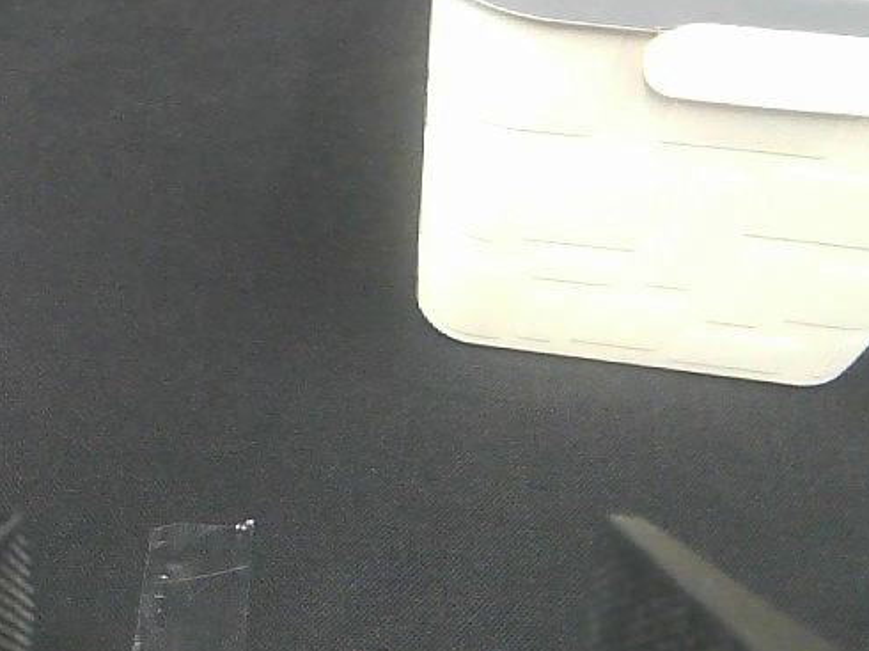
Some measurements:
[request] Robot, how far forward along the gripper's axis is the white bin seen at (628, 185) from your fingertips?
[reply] 238 mm from the fingertips.
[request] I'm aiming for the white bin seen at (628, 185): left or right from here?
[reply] Right.
